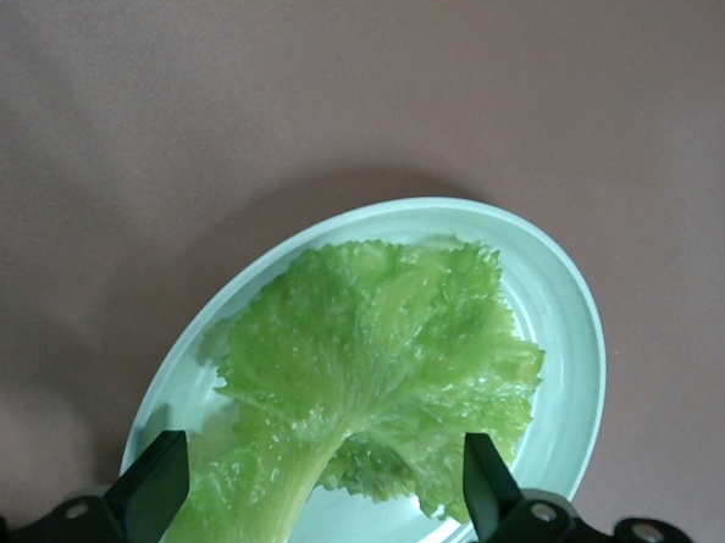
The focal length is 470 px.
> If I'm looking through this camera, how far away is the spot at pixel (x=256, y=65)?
0.149 meters
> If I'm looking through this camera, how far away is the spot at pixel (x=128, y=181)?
0.142 meters
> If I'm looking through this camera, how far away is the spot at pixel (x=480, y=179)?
0.193 meters
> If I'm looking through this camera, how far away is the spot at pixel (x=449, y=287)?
0.170 meters
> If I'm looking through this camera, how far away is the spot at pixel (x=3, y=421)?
0.142 meters
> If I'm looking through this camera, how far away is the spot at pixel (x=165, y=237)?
0.150 meters
